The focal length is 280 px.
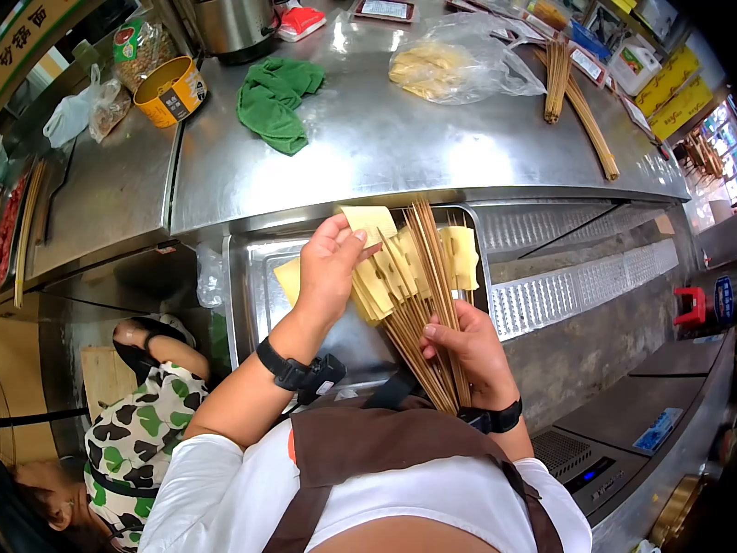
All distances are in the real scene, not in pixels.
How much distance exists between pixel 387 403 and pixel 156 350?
1.559 ft

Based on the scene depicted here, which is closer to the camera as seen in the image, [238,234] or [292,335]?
[292,335]

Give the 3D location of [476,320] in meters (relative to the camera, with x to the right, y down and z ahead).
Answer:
(0.130, 0.052, 0.319)

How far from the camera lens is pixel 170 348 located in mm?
445

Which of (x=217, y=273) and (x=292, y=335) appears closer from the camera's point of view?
(x=292, y=335)

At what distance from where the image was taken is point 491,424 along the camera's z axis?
0.998 ft

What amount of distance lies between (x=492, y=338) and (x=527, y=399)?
1141mm

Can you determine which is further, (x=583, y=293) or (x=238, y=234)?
(x=583, y=293)

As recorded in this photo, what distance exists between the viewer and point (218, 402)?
0.26m

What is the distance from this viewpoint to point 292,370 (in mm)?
280

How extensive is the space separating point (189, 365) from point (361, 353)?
1.073ft

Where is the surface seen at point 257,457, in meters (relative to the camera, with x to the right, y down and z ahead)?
(-0.092, 0.156, 0.193)

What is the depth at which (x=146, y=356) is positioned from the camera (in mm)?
460

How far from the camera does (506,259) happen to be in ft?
4.00

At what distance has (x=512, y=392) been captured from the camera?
296 millimetres

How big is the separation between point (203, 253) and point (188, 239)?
36 millimetres

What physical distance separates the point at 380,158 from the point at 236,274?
258 mm

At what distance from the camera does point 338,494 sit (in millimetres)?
159

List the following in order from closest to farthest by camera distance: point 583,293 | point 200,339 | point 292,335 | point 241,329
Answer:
point 292,335, point 241,329, point 200,339, point 583,293

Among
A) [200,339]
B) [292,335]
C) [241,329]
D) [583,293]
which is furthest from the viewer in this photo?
[583,293]

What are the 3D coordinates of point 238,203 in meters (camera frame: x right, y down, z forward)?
(-0.166, -0.095, 0.330)

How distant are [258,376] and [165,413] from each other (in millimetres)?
237

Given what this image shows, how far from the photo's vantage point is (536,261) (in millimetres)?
1218
